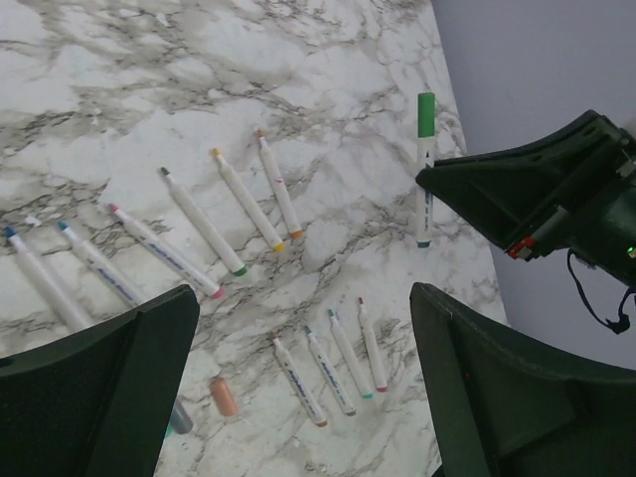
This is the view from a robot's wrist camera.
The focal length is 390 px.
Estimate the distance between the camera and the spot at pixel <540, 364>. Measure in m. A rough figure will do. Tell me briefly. It's roughly 0.07 m from the lens.
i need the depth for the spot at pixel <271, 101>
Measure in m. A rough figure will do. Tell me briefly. It's roughly 0.41 m from the lens.
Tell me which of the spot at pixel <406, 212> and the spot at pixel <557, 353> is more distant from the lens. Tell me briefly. The spot at pixel <406, 212>.
